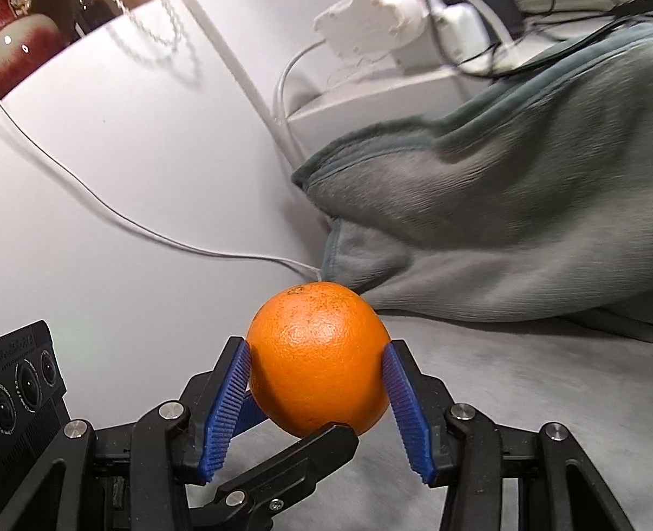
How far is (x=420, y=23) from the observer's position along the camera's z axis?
17.3cm

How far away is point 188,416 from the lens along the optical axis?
0.072 meters

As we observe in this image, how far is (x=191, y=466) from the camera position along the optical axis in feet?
0.196

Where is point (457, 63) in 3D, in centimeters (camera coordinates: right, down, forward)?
(8.6, -12.9, 17.3)

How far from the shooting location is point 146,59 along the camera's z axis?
24.2 centimetres

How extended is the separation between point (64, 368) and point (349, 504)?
0.906 feet

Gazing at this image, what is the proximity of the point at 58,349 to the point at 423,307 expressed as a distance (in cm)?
33.7

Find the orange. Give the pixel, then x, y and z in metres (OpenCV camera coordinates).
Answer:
(318, 360), at (-0.003, 0.034, 0.115)

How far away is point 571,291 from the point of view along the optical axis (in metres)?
0.171

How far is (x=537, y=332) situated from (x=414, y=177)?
15.1 cm

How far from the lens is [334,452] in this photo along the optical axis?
10.4 cm

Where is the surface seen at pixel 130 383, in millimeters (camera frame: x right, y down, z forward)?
(-197, 120, 279)

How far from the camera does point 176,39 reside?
255 mm

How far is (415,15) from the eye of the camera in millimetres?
168

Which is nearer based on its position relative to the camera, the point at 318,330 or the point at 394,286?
the point at 318,330

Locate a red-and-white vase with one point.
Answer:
[7, 29]

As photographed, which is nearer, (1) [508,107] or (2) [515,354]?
(1) [508,107]

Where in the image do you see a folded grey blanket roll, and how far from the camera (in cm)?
[554, 224], 17.5 cm

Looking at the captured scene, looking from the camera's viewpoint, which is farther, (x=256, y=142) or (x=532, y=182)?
(x=256, y=142)

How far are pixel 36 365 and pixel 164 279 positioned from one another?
0.198 m
